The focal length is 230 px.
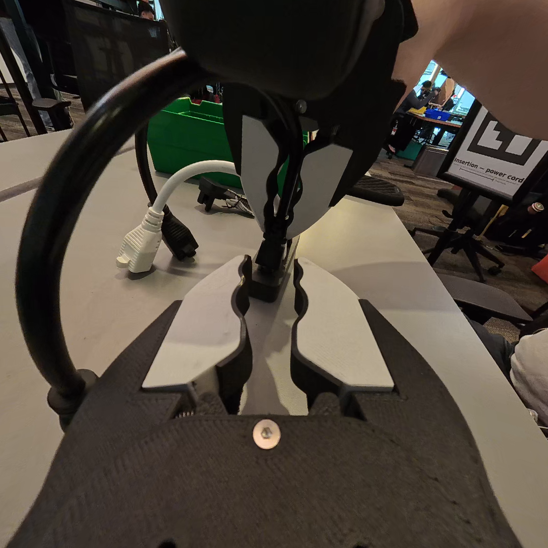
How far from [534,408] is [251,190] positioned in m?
0.427

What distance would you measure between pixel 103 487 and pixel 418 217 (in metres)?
2.807

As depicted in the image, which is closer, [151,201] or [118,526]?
[118,526]

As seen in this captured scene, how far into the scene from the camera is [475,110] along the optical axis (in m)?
0.631

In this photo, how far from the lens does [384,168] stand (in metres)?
3.663

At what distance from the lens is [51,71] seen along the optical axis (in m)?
1.965

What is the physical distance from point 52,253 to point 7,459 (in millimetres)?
138

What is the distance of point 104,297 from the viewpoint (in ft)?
0.675

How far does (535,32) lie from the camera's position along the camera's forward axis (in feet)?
0.436

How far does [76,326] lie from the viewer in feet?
0.594

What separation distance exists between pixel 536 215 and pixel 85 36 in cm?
239.0

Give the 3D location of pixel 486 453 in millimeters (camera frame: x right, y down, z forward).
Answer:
(149, 126, 162)

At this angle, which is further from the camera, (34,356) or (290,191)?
(290,191)

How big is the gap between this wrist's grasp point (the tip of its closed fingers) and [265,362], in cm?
9.0

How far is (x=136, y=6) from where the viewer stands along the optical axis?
6.814 ft

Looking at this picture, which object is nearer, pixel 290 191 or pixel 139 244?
pixel 290 191

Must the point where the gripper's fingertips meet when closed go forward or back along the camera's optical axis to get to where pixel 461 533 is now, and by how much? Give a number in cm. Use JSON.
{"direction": "back", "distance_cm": 10.6}

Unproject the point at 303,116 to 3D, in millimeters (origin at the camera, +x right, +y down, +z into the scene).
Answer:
(16, -85, 124)

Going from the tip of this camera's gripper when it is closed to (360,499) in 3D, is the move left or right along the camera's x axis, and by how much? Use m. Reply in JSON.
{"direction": "right", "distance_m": 0.016}

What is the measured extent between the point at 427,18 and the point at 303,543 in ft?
0.676

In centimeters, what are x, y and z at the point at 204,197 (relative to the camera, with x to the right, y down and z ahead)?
(-10.4, -11.4, 34.5)

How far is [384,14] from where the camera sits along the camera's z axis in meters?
0.089

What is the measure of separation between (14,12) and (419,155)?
453.7 centimetres

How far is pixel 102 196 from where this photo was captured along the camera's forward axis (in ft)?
1.103

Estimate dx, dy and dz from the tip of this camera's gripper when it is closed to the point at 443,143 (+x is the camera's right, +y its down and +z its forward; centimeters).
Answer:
(340.1, -259.2, 445.6)

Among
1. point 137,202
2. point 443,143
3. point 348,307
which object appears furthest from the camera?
point 443,143

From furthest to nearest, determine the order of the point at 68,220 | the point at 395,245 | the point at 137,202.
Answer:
1. the point at 395,245
2. the point at 137,202
3. the point at 68,220
